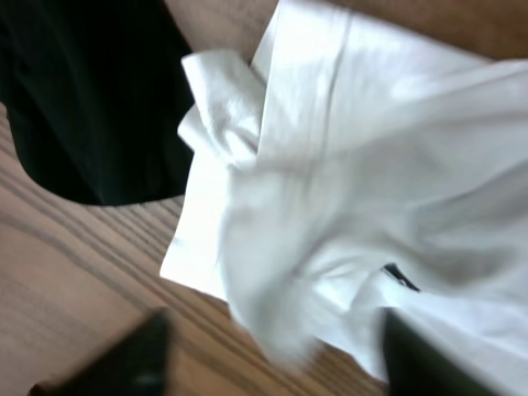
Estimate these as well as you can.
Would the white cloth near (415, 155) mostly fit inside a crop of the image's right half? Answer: Yes
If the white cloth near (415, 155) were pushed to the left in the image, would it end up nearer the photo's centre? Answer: Yes
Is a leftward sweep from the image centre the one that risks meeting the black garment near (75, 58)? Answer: Yes
